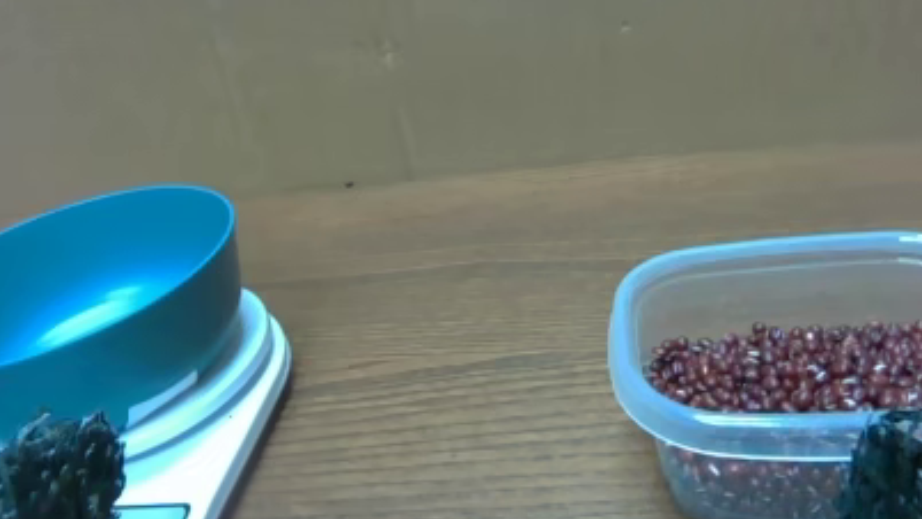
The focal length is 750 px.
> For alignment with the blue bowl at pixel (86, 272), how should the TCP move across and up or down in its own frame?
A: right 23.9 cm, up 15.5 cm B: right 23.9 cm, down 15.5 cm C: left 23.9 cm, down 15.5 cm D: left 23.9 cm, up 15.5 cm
C
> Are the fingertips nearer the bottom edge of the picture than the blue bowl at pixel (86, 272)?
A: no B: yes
B
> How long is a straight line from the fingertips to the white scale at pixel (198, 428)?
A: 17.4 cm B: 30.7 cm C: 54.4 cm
B
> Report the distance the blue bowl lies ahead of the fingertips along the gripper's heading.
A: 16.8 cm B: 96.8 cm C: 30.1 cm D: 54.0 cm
C
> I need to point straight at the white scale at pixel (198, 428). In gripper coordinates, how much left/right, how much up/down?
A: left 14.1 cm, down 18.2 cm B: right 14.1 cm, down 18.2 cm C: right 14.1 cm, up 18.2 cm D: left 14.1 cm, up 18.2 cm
A
